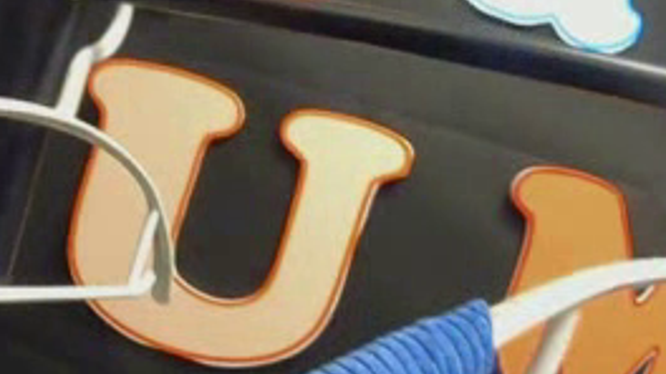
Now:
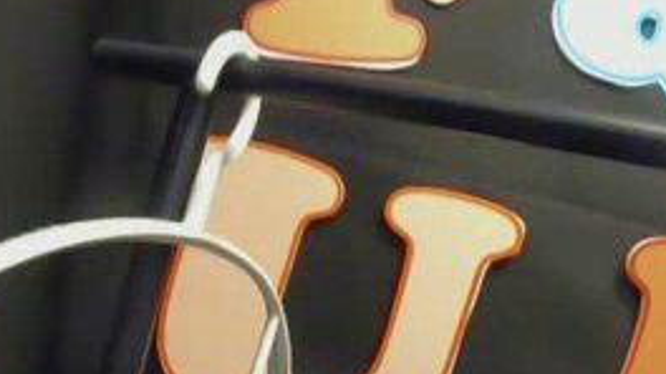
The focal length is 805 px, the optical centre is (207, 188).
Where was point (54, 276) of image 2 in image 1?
out of view
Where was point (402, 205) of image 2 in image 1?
[297, 126]
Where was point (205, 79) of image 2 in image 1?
out of view
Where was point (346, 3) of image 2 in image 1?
out of view
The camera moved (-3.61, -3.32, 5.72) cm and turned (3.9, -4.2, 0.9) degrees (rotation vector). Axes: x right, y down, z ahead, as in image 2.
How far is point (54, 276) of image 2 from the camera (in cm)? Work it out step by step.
Match in image 1: out of view, so can't triangulate
Depth by eye ≈ 89.3 cm
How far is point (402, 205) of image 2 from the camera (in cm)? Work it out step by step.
Match in image 1: (297, 126)
Lens distortion: too large to triangulate
Depth by eye ≈ 75.2 cm
